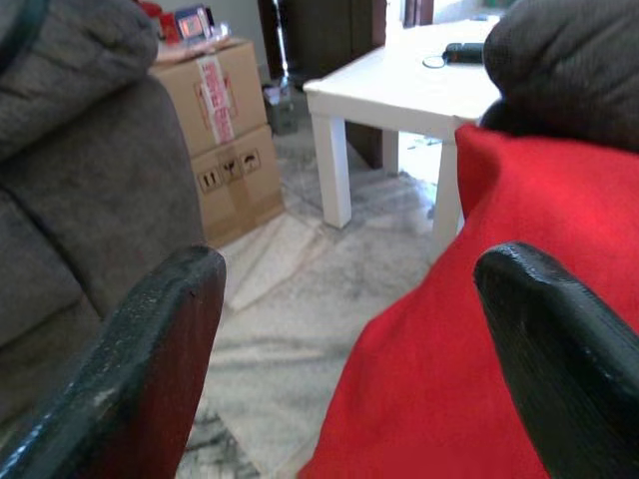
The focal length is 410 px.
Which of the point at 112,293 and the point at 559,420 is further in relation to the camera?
the point at 112,293

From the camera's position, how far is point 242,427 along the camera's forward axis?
2.139ft

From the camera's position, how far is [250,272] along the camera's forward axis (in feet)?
2.97

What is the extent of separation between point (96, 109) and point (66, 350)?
37.6cm

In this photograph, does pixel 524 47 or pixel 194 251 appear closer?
pixel 194 251

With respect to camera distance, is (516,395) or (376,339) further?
(376,339)

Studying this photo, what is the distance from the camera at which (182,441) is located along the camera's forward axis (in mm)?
73

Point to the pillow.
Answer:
[479, 329]

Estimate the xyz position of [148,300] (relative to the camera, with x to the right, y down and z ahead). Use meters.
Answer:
(-0.030, 0.010, 0.069)

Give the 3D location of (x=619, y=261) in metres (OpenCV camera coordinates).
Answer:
(0.173, 0.012, 0.232)

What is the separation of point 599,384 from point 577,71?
0.28m

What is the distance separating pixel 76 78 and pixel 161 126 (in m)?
0.13

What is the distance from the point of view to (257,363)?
73.7cm

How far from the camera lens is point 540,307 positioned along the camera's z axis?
0.237ft

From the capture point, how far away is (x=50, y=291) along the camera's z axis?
0.54 meters

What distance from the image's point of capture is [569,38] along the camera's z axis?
269 mm

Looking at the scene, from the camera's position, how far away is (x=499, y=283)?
0.09 meters

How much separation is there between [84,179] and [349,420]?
1.447ft
